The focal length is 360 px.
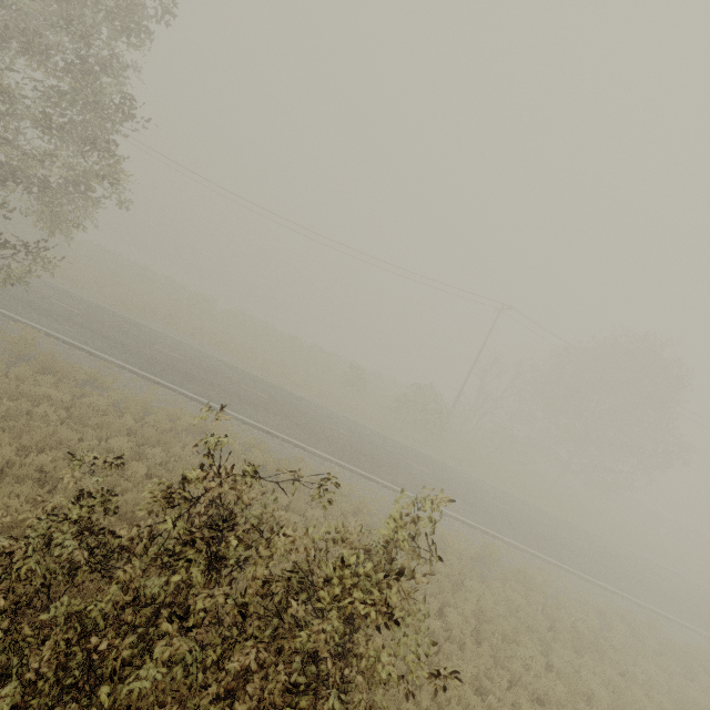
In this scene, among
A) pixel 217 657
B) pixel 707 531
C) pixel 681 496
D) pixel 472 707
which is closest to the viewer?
pixel 217 657

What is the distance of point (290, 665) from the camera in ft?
14.1

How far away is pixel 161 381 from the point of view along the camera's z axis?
15.7 metres

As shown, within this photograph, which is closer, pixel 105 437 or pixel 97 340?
pixel 105 437

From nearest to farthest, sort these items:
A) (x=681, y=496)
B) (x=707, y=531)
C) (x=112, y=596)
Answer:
(x=112, y=596) < (x=707, y=531) < (x=681, y=496)

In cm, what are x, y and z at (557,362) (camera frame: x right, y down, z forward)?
(1730, 62, 3033)

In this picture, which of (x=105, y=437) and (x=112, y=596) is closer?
(x=112, y=596)

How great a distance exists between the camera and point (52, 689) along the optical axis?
4.19m

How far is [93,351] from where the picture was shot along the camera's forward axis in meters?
15.5

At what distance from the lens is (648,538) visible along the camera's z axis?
26.4 meters

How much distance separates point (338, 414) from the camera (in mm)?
22812

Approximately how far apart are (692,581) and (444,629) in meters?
24.6

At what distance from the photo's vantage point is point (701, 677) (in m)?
12.3

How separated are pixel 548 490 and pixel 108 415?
3025 centimetres

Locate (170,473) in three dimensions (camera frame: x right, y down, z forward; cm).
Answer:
(-556, 356, 1069)

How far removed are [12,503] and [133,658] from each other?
16.7 feet

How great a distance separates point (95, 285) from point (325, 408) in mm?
18798

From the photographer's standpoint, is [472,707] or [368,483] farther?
[368,483]

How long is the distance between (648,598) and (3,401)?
2709 centimetres

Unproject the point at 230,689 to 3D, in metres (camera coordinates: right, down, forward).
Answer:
(-1.49, 4.00, 4.25)
